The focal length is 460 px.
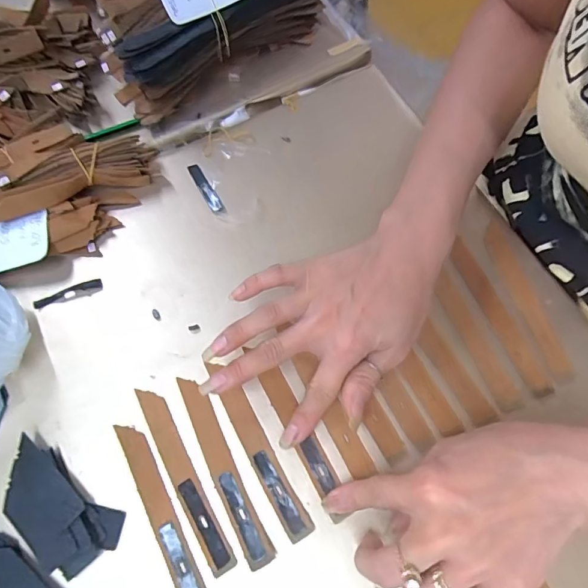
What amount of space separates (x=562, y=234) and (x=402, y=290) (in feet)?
0.404

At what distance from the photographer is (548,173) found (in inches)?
12.72

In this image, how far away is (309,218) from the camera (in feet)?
1.256

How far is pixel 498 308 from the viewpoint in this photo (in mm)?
345

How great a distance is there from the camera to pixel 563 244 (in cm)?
32.3

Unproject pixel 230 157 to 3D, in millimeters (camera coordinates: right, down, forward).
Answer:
(-57, -123, 402)

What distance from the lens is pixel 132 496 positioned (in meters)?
0.298

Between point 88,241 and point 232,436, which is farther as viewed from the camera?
point 88,241

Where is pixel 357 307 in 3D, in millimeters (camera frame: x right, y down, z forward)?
(40, 8, 294)

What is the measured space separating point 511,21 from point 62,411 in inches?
16.64

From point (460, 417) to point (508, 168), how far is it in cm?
19.6

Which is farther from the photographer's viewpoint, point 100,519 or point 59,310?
point 59,310

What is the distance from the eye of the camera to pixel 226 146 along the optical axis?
0.405 m

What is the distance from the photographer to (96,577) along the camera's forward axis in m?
0.281

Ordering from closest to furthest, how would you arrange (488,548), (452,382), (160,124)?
(488,548) < (452,382) < (160,124)

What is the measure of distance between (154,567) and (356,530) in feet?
0.415

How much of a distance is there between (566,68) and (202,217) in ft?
0.878

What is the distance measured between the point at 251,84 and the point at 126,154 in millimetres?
143

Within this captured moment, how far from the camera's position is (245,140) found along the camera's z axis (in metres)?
0.409

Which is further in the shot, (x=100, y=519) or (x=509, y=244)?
(x=509, y=244)

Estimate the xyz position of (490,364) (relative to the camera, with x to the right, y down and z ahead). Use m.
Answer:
(0.138, 0.049, 0.329)

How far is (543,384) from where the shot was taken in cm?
32.4

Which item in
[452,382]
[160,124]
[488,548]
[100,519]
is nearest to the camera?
[488,548]
